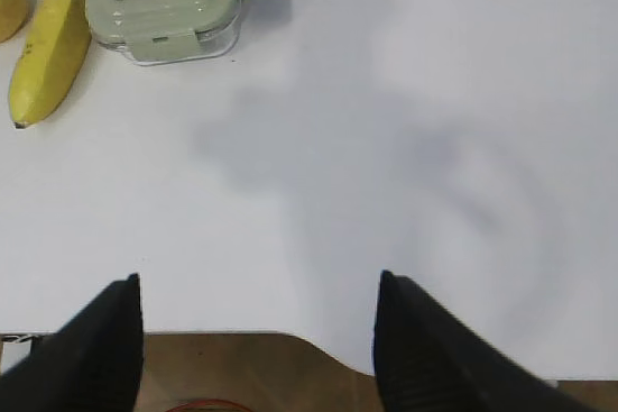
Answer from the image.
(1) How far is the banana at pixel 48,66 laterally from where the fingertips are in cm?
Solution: 13.9 centimetres left
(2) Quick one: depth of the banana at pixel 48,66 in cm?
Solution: 38.6 centimetres
